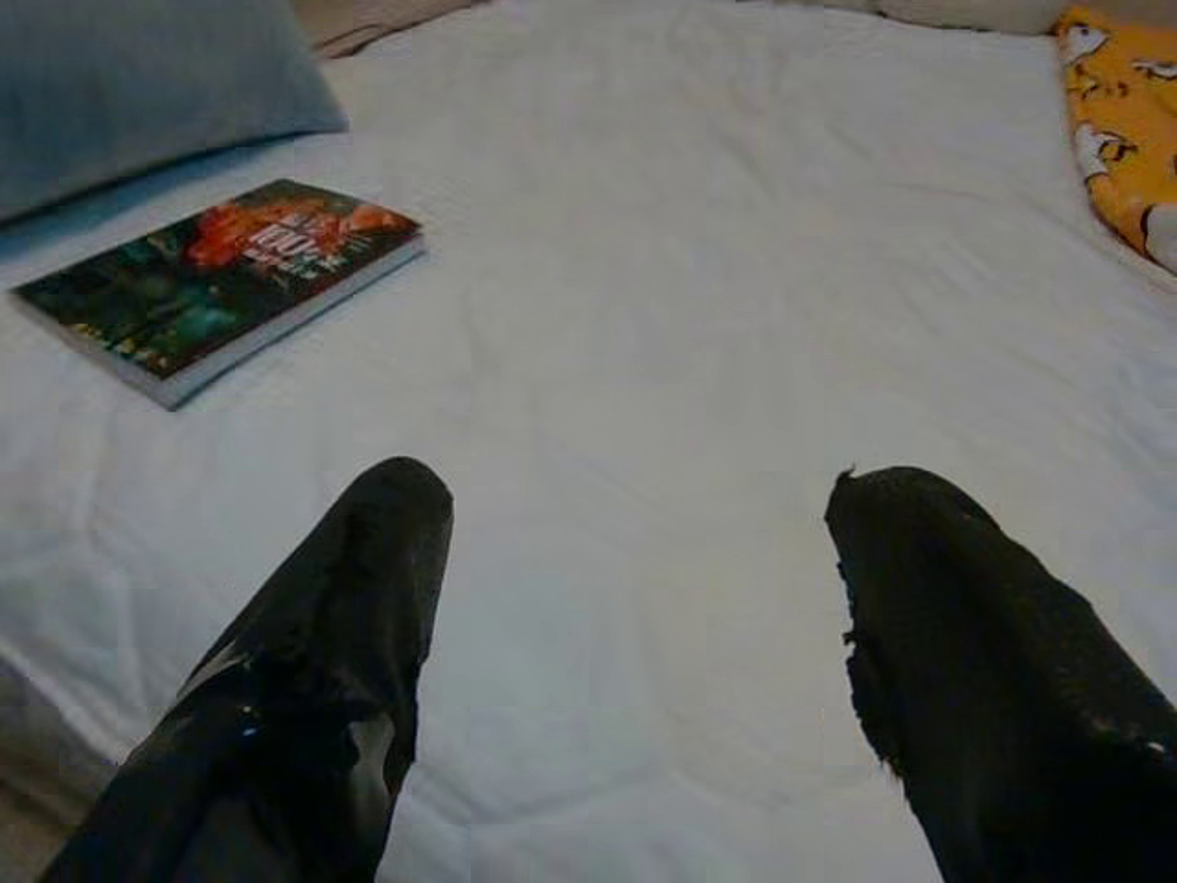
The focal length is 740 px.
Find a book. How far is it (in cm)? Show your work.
Pixel: (216, 280)
Edges: (82, 353), (405, 216)
Apparent span = √((405 - 82)² + (353 - 216)²) = 351 px
Real span ≈ 20.6 cm
Distance from the camera = focal length · real span / apparent span = 740 · 20.6 / 351 = 43.4 cm
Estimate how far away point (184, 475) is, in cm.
35.0
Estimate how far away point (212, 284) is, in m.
0.434
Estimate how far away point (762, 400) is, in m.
0.406
